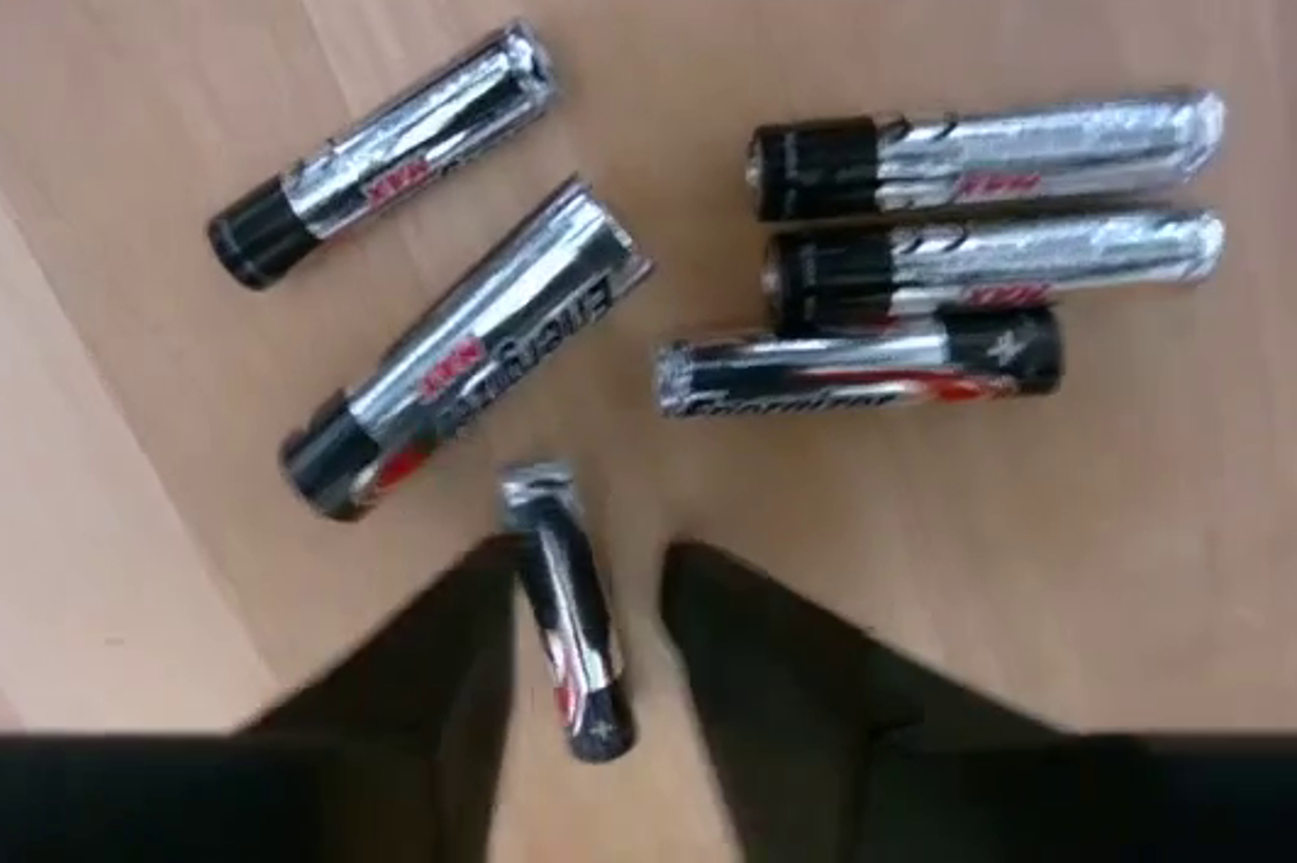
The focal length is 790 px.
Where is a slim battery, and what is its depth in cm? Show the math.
Location: (976, 354)
Endpoints: (657, 379), (1061, 349)
Size in the image = sqrt((1061 - 657)^2 + (379 - 349)^2) = 405 px
Real size ≈ 4.0 cm
Depth = focal length * real size / size in the image = 790 * 4.0 / 405 = 7.8 cm
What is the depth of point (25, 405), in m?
0.100
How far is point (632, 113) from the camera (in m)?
0.082
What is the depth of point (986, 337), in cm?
7.9
